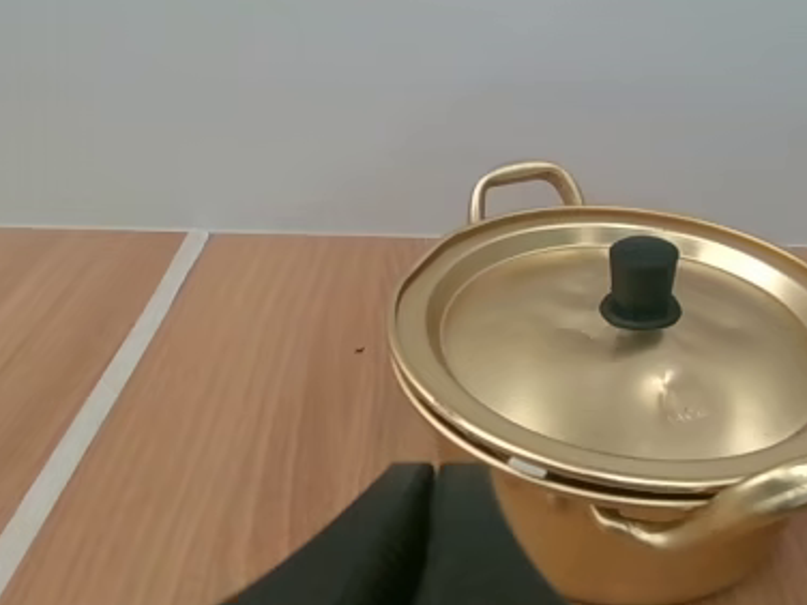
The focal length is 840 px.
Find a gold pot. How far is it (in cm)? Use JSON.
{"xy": [653, 423], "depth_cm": 24.7}
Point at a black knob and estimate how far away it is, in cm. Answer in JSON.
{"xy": [640, 279], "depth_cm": 27.5}
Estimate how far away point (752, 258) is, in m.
0.335
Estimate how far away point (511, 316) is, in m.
0.291
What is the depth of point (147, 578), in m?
0.275
